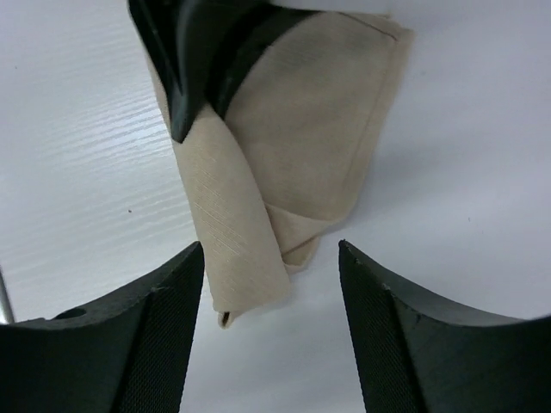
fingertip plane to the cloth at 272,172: 0.085 meters
